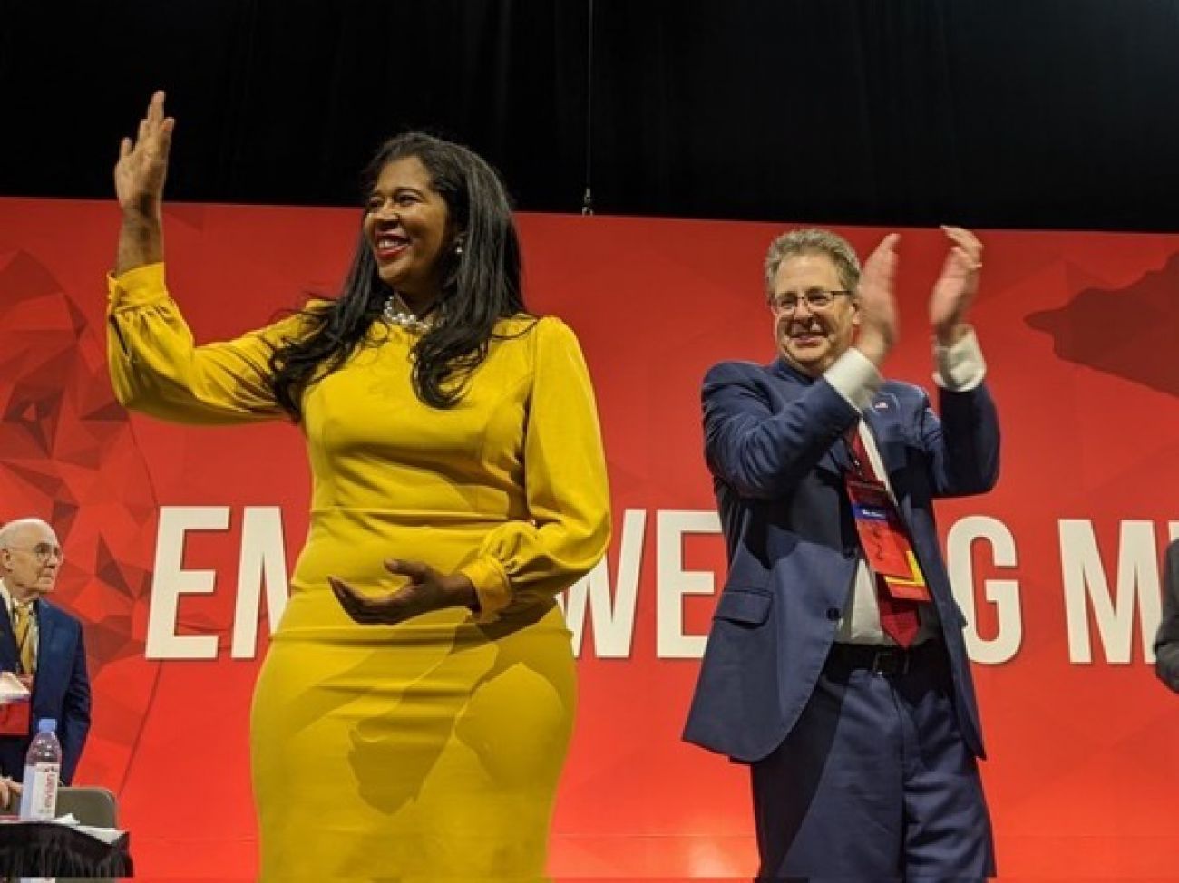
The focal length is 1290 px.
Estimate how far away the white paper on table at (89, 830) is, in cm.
212.7
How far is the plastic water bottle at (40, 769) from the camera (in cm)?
267.8
